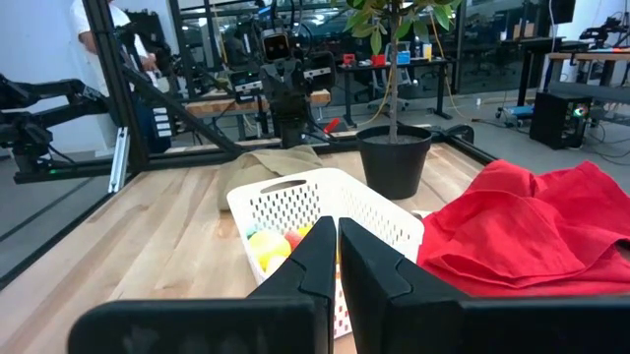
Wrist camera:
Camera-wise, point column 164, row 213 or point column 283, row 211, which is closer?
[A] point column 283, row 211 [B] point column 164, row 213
[A]
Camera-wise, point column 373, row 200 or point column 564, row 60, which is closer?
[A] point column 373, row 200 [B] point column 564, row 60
[A]
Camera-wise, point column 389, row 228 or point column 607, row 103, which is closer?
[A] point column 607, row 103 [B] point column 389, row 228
[B]
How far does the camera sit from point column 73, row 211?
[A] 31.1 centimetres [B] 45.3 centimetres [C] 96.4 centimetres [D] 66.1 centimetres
[D]
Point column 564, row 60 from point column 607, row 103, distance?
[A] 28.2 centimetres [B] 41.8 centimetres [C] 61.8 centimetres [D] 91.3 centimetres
[C]
